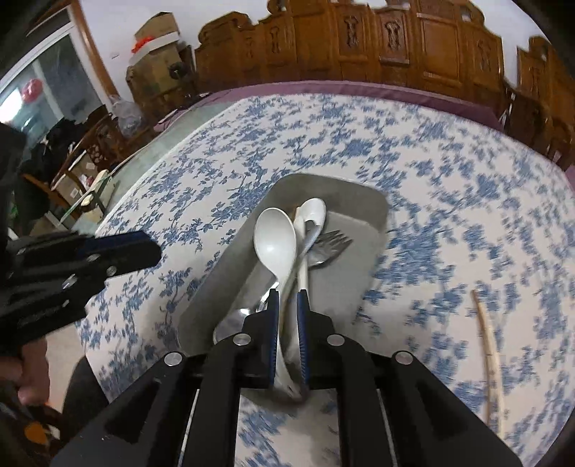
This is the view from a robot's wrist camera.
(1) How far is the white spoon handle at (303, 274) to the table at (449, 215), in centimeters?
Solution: 19.7 centimeters.
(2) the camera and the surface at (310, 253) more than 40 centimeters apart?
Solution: Nope.
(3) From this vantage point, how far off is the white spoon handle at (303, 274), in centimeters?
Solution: 20.3 centimeters.
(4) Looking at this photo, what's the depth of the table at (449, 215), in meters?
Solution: 0.219 meters.
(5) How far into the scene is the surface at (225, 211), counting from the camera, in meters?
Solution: 0.307 meters.
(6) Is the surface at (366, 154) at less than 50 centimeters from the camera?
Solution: Yep.
